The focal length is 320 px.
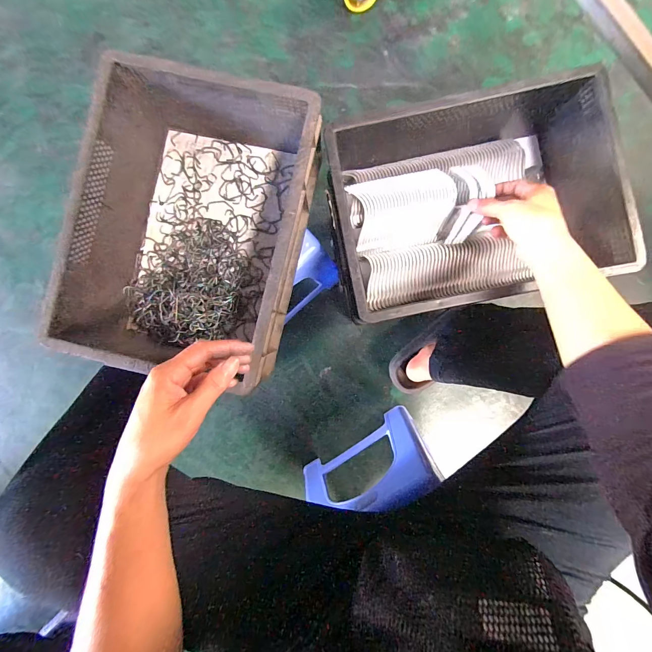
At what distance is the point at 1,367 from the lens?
749 millimetres

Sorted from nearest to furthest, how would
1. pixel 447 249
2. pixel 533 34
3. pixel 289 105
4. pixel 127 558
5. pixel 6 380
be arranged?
pixel 127 558 < pixel 289 105 < pixel 447 249 < pixel 533 34 < pixel 6 380

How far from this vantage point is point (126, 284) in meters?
0.44

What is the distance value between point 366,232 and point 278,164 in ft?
0.52

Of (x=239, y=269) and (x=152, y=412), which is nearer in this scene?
(x=152, y=412)

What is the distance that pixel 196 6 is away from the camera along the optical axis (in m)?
0.67

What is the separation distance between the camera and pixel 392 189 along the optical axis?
42.9 centimetres

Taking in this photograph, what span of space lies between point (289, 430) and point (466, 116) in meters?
0.68

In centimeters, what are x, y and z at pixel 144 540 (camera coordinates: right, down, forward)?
(-13.8, 16.3, 24.3)

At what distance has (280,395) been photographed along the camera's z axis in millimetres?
716

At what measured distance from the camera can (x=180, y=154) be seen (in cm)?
45.6

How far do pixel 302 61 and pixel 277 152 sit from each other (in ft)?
1.28

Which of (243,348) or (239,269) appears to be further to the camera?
(239,269)

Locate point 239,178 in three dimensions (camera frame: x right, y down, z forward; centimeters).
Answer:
(-12.3, -21.0, 45.6)

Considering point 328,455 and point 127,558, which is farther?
point 328,455

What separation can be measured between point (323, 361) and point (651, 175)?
77.2 centimetres

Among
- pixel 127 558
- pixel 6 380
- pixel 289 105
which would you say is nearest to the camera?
pixel 127 558

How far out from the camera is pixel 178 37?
0.67 m

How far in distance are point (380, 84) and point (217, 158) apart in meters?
0.47

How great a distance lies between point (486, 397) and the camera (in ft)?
2.30

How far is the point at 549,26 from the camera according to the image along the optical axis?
2.247 ft

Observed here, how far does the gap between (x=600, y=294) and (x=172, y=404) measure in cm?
38.4

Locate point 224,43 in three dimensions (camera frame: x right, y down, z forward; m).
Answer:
(-0.225, -0.625, 0.706)
